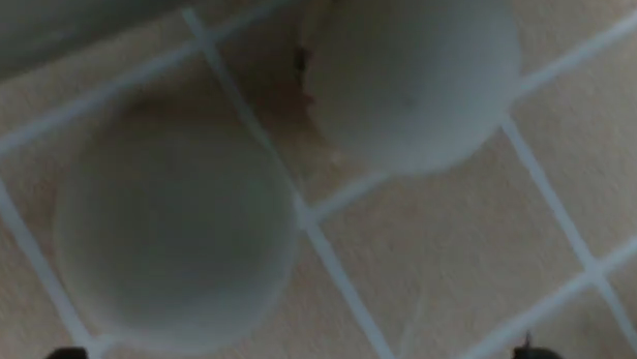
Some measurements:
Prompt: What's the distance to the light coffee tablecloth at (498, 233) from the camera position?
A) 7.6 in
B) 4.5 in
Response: A)

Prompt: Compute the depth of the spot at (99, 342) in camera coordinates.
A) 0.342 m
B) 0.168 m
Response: B)

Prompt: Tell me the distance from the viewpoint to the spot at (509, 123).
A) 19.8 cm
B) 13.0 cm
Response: A)

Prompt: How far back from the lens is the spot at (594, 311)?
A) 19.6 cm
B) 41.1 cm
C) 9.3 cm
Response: A)

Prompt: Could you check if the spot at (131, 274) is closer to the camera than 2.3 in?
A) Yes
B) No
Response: B)

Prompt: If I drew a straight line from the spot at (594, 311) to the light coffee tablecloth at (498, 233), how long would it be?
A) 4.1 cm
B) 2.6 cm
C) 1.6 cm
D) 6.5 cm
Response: B)

